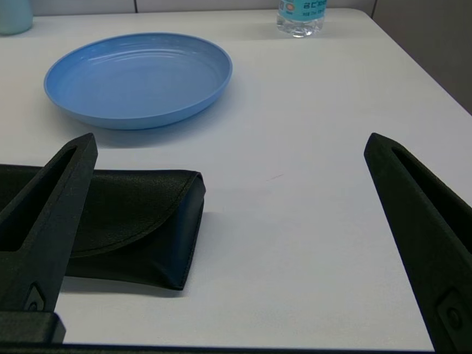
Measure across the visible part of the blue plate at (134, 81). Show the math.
Actual span ≈ 19.4 cm
Opposite edges: (45, 90), (231, 72)
Span in the image = √((231 − 45)² + (90 − 72)²) = 187 px
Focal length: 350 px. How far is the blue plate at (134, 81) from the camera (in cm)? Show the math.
Distance from the camera = focal length × actual span ÷ span in the image = 350 × 19.4 ÷ 187 = 36.3 cm
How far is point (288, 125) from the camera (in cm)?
32.7
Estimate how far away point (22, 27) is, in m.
0.556
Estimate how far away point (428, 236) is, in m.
0.090
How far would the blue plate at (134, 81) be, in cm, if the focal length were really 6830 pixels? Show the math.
Distance from the camera = focal length × actual span ÷ span in the image = 6830 × 19.4 ÷ 187 = 708.6 cm
